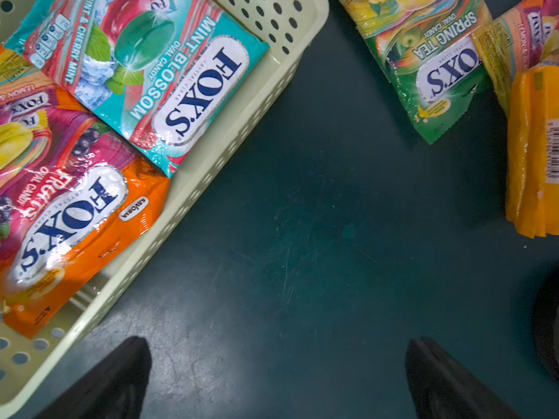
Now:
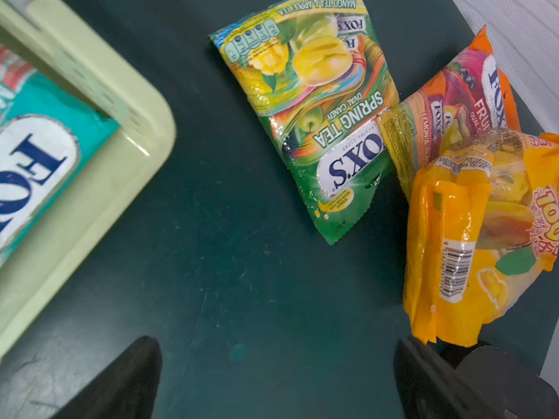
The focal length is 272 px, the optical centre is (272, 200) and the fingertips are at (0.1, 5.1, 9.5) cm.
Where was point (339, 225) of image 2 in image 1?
[437, 126]
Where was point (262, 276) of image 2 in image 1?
[368, 171]
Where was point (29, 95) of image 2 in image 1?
[223, 24]
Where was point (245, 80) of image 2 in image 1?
[355, 10]
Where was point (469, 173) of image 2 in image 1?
out of view
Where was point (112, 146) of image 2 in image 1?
[262, 65]
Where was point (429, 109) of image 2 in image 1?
[526, 20]
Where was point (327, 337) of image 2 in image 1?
[427, 233]
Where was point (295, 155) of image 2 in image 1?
[397, 65]
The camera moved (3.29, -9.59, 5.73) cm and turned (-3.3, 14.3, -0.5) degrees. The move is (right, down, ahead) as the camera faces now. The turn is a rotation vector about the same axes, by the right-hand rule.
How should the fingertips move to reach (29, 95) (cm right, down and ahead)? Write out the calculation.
Same point in image 1: (223, 24)
Lens distortion: small
Corrected for the turn = (223, 24) rotated by (3.3, -14.3, 0.5) degrees = (146, -16)
Disparity in x = 146 - 29 = 117 px
Pixels from centre = 146 - 272 = -126 px
Depth = (focal length · move right - pixels from centre · move ahead) / disparity = (272 · 3.29 - (-126) · 5.73) / 117 = (894.88 - (-721.98)) / 117 = 1616.86 / 117 = 13.8 cm
Right of the camera ≈ -12.4 cm
Down from the camera ≈ -5.0 cm
From the fingertips = (right, down, depth) - fingertips = (-12.4, -5.0, 13.8) - (0.1, 5.1, 9.5) = (-12.5, -10.1, 4.3) cm
If I closed now, would that point be between the fingertips? no
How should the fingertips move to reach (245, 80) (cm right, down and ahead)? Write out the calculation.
Same point in image 1: (355, 10)
Lens distortion: small, but non-square pixels can throw off triangulation
Depth by eye ≈ 19.2 cm
Right of the camera ≈ -1.9 cm
Down from the camera ≈ -7.9 cm
From the fingertips = (right, down, depth) - fingertips = (-1.9, -7.9, 19.2) - (0.1, 5.1, 9.5) = (-2.0, -13.0, 9.7) cm
If I closed now, would that point be between the fingertips? no
